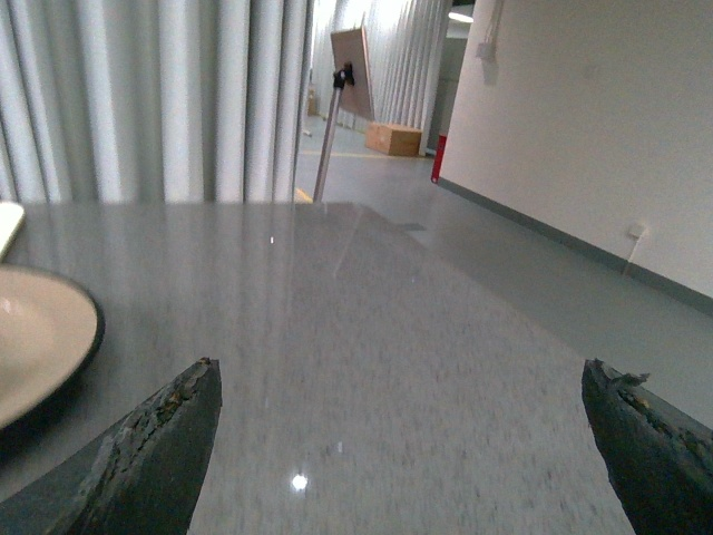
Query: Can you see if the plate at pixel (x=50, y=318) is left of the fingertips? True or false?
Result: true
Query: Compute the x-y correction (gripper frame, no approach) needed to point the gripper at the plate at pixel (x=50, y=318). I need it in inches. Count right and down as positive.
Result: -8.7, 4.3
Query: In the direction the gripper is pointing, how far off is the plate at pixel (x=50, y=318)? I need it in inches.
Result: 6.7
